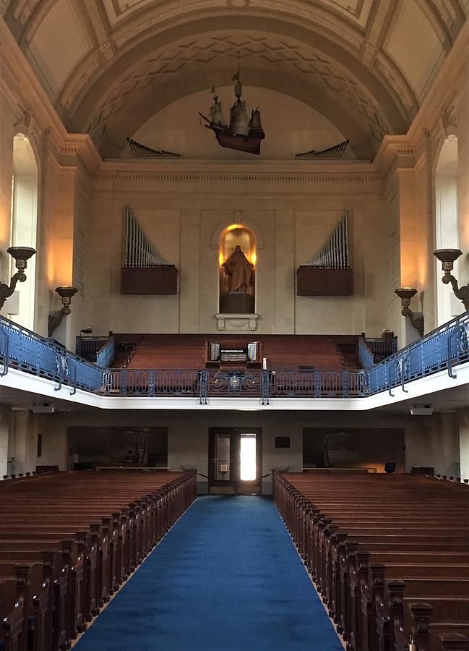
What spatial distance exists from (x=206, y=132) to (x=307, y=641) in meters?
20.6

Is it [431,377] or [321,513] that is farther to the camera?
[431,377]

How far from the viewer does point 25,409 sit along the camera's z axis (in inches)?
722

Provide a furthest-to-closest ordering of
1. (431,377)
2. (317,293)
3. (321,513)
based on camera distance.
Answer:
(317,293), (431,377), (321,513)

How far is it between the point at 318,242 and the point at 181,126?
569cm

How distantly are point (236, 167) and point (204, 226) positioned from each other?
2.07 meters

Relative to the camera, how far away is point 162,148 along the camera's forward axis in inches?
983

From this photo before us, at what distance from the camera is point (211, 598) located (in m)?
7.82

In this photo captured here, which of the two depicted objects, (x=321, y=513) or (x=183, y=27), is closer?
(x=321, y=513)

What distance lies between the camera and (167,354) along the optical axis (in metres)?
22.0

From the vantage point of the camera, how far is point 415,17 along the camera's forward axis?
57.9ft

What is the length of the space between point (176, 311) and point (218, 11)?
8.59 metres

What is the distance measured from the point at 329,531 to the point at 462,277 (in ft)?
31.9

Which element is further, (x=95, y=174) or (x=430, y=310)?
(x=95, y=174)

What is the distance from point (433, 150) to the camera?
19.6 m

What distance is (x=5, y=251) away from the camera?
1605 cm

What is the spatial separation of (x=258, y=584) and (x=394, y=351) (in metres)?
13.9

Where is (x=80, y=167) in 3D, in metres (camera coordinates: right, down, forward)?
(-4.36, -4.47, 22.44)

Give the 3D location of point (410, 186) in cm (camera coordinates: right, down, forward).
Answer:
(475, -373, 2136)

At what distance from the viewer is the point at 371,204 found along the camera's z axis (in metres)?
24.3

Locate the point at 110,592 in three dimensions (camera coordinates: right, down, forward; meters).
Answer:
(-1.24, 2.68, 7.97)

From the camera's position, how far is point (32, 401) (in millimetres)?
16219

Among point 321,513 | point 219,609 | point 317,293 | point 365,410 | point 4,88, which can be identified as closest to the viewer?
point 219,609
